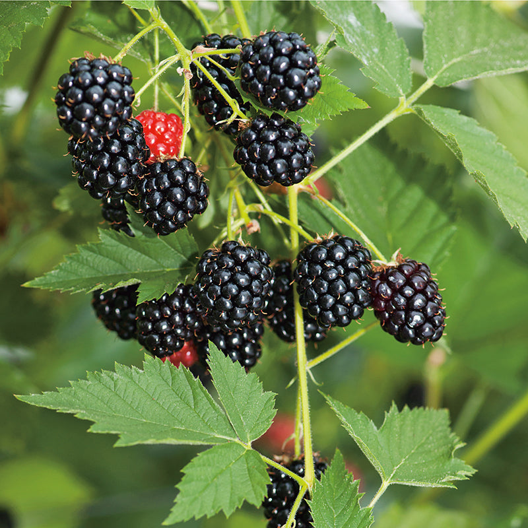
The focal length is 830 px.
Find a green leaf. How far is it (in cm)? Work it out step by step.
Position in the image: (143, 404)
Edges: (16, 396), (226, 418)
Apparent span = sqrt((226 - 16)^2 + (418 - 396)^2) = 211 px
True span ≈ 6.0 cm
Distance from the camera = focal length * true span / apparent span = 830 * 6.0 / 211 = 23.6 cm
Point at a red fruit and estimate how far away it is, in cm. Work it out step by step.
Position in the image: (162, 133)
Edges: (152, 110), (170, 157)
Apparent span = sqrt((170 - 152)^2 + (157 - 110)^2) = 50 px
True span ≈ 1.5 cm
Distance from the camera = focal length * true span / apparent span = 830 * 1.5 / 50 = 24.9 cm
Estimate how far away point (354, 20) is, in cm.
28.0
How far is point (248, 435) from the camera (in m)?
0.237
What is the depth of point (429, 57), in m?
0.302
